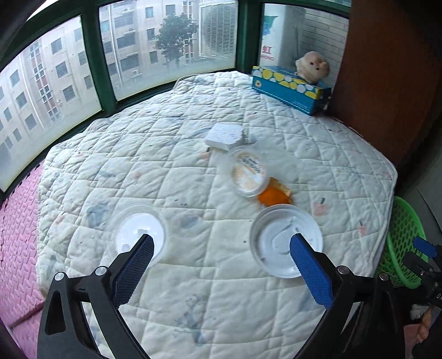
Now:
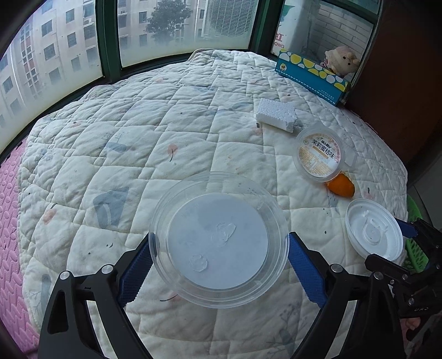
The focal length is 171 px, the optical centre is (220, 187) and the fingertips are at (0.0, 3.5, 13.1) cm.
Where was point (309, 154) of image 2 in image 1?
[241, 172]
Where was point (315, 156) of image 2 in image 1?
[245, 173]
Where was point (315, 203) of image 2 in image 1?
[240, 215]
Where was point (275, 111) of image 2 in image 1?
[222, 135]
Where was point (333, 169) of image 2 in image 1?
[260, 184]
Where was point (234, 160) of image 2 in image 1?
[177, 182]
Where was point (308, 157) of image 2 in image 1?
[240, 175]
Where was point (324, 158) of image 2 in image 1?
[252, 174]
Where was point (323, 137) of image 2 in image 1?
[249, 155]
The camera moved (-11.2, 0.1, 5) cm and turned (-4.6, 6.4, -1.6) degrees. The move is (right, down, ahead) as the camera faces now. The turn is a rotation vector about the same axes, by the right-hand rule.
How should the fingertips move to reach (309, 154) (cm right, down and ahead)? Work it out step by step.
Same point in image 1: (241, 172)
Lens distortion: too large to triangulate
Depth by eye: about 19.7 cm
Right of the camera: about 11.6 cm
Down from the camera: about -4.3 cm
Offset = (right, down, depth) - fingertips = (11.6, -4.3, 19.7) - (0.0, 3.5, 13.1) = (11.6, -7.8, 6.6) cm
Between the fingers? no
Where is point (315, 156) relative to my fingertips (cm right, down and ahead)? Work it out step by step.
Same point in image 1: (245, 173)
Lens distortion: too large to triangulate
Depth by eye: about 19.2 cm
Right of the camera: about 12.2 cm
Down from the camera: about -4.0 cm
Offset = (right, down, depth) - fingertips = (12.2, -4.0, 19.2) - (0.0, 3.5, 13.1) = (12.2, -7.5, 6.1) cm
Between the fingers? no
